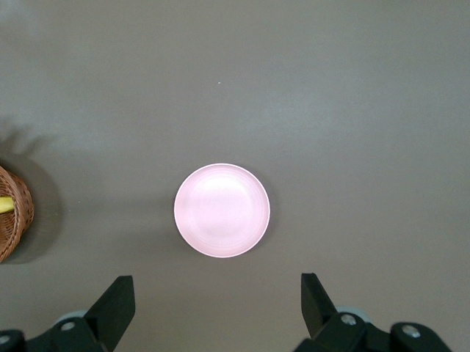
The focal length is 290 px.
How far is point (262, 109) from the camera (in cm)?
58.1
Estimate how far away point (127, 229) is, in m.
0.613
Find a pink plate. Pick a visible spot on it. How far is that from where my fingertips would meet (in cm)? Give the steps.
Where the fingertips would meet: at (218, 280), depth ≈ 16.4 cm
Pink plate: at (221, 210), depth ≈ 59.8 cm
Forward = object depth − fingertip depth = 59.8 − 16.4 = 43.4 cm
Right of the fingertips ≈ -2.2 cm
Down from the fingertips ≈ 0.9 cm
Total distance = √(forward² + right² + down²) = √(43.4² + (-2.2)² + 0.9²) = 43.5 cm
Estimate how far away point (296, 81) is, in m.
0.574
